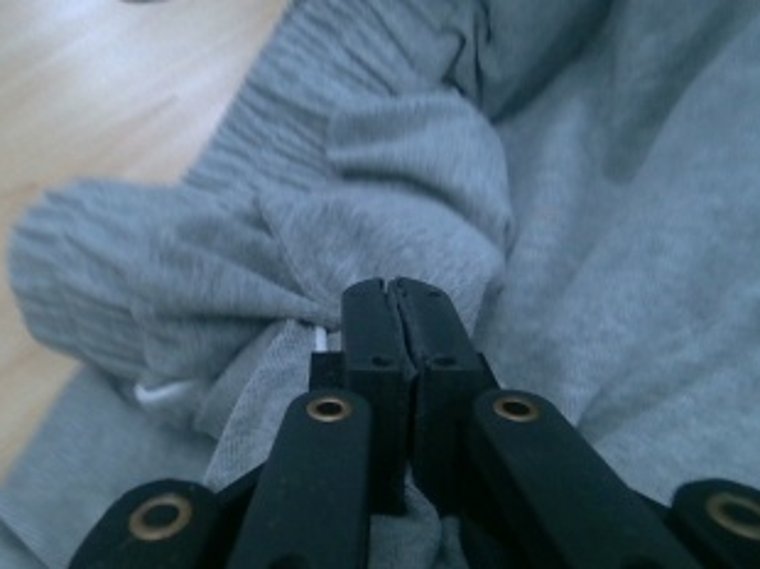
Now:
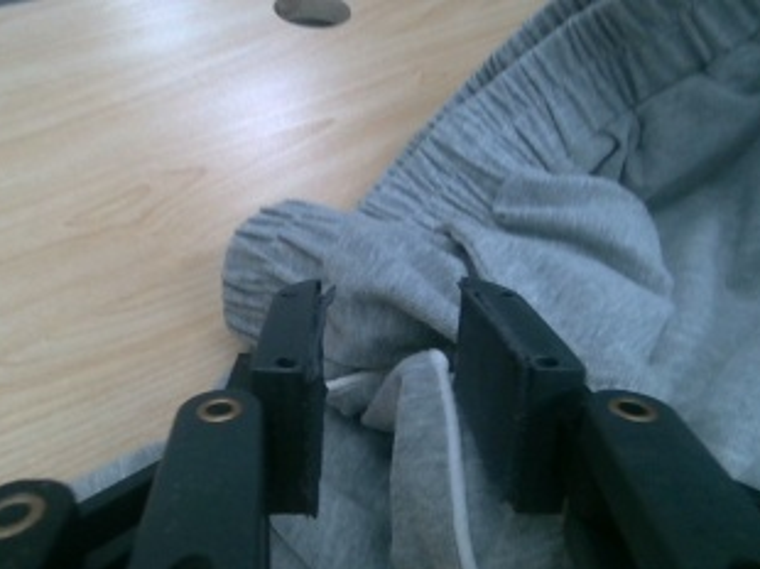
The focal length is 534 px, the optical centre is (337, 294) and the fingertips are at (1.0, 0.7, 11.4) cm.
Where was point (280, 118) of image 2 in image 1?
[122, 105]
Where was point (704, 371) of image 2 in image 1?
[560, 287]
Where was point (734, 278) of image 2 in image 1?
[609, 160]
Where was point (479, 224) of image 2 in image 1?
[312, 175]
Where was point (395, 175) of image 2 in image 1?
[219, 134]
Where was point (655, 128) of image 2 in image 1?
[497, 7]
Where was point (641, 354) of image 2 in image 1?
[471, 303]
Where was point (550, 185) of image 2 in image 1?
[377, 115]
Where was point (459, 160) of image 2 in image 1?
[282, 103]
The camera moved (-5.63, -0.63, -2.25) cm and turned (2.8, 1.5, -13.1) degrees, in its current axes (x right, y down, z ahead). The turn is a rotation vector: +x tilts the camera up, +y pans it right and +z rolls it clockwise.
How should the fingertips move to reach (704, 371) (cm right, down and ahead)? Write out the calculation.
Match in image 1: (560, 287)
Lens distortion: small
Corrected for the turn = (560, 287) rotated by (-2.8, -1.5, 13.1) degrees = (537, 362)
Shift in x = 537 - 704 = -167 px
Pixels from centre = 537 - 337 = 200 px
Depth = (focal length * move right - pixels from centre * move ahead) / shift = (534 * (-5.63) - 200 * (-2.25)) / (-167) = (-3006.42 - (-450)) / (-167) = -2556.42 / (-167) = 15.3 cm
Right of the camera ≈ 10.7 cm
Down from the camera ≈ 2.2 cm
From the fingertips = (right, down, depth) - fingertips = (10.7, 2.2, 15.3) - (1.0, 0.7, 11.4) = (9.7, 1.5, 3.9) cm
Between the fingers? no
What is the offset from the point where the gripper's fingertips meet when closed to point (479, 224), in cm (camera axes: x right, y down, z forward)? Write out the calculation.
Match in image 1: (312, 175)
Lens distortion: small
Corrected for the turn = (312, 175) rotated by (-2.8, -1.5, 13.1) degrees = (323, 198)
Shift in x = 323 - 479 = -156 px
Pixels from centre = 323 - 337 = -14 px
Depth = (focal length * move right - pixels from centre * move ahead) / shift = (534 * (-5.63) - (-14) * (-2.25)) / (-156) = (-3006.42 - 31.5) / (-156) = -3037.92 / (-156) = 19.5 cm
Right of the camera = (x - centre x) * depth / focal length = (479 - 337) * 19.5 / 534 = 5.2 cm
Down from the camera = (y - centre y) * depth / focal length = (224 - 294) * 19.5 / 534 = -2.6 cm
From the fingertips = (right, down, depth) - fingertips = (5.2, -2.6, 19.5) - (1.0, 0.7, 11.4) = (4.2, -3.3, 8.1) cm
Between the fingers? no
